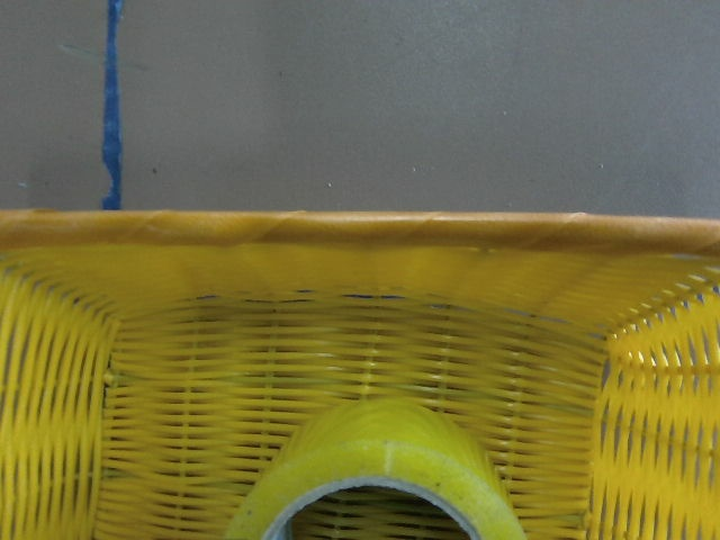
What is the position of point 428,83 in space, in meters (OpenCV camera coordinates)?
(0.030, -0.083, 0.235)

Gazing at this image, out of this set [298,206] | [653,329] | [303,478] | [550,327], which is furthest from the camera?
[298,206]

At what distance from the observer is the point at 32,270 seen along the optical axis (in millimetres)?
193

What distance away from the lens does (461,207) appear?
0.231 meters

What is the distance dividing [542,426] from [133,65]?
248 millimetres

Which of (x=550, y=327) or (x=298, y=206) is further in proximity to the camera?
(x=298, y=206)

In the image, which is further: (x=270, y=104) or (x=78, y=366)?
(x=270, y=104)

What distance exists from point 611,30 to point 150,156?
21.6cm

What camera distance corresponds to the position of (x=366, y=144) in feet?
0.776

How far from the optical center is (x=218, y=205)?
0.794ft

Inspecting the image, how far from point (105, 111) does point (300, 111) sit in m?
0.095

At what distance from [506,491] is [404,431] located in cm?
6.3

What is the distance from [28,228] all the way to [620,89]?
0.240 meters

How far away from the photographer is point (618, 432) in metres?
0.208

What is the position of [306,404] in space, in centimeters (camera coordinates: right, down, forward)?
(-2.4, 5.9, 22.5)

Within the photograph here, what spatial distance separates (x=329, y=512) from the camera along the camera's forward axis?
8.83 inches

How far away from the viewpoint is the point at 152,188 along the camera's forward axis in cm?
24.5

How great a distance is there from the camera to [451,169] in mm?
232

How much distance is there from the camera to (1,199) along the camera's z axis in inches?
9.93

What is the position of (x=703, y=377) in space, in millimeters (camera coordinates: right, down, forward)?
(117, 37, 177)

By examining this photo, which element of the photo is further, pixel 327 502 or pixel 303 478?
pixel 327 502

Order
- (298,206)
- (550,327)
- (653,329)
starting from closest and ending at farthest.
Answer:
(653,329) < (550,327) < (298,206)

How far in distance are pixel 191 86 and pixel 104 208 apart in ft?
0.235
